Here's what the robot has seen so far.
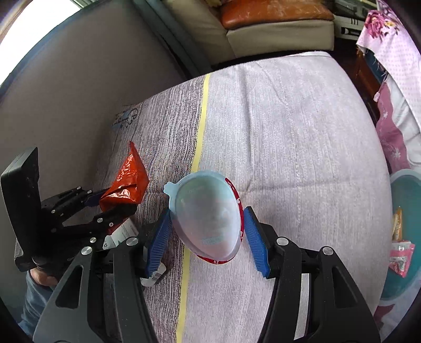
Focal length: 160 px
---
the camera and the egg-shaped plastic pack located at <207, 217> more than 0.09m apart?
Yes

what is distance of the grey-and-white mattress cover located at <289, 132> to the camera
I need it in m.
0.173m

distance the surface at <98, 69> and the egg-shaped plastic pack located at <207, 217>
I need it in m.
0.655m

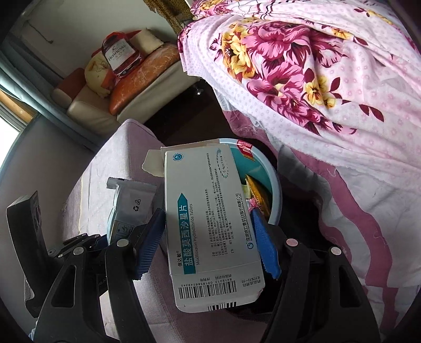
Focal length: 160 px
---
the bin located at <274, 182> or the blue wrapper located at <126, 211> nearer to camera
The blue wrapper

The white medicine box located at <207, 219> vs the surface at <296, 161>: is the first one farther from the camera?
No

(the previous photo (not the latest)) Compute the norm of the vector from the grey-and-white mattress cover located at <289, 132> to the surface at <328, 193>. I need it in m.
0.084m

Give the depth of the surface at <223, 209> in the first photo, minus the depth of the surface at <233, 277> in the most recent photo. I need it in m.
0.038m

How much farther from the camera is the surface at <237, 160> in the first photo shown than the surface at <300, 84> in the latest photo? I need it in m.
0.062m

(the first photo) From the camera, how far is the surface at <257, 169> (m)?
0.176m

